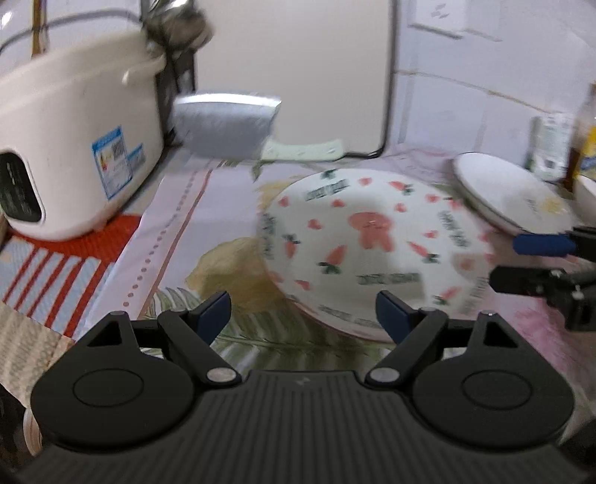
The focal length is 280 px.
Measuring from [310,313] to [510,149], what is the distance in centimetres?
50.2

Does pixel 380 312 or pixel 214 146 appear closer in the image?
pixel 380 312

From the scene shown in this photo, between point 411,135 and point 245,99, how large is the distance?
0.27 m

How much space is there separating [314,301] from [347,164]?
0.727 ft

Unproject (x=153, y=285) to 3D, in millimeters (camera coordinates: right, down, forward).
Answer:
(-125, 46, 211)

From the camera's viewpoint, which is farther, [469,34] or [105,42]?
[469,34]

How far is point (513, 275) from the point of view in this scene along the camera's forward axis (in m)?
0.13

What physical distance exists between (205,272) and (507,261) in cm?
29.9

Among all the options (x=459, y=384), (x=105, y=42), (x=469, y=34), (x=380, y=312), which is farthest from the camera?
(x=469, y=34)

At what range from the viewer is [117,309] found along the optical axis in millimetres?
188

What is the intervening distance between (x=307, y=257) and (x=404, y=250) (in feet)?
0.29

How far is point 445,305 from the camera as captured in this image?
0.614 feet

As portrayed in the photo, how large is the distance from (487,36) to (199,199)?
48.8cm

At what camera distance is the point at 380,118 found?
349mm

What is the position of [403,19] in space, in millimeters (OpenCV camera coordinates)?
(148, -301, 290)

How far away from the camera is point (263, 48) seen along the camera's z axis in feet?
1.00

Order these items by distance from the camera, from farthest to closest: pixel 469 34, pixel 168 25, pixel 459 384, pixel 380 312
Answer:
pixel 469 34, pixel 168 25, pixel 380 312, pixel 459 384

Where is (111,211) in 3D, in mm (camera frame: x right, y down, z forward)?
(-210, -21, 257)

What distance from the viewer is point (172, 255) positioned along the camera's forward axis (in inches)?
9.29

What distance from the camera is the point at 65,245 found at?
0.24 m

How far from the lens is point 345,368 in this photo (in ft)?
0.54

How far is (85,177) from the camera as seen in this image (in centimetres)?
20.9

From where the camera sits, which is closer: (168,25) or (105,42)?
(105,42)
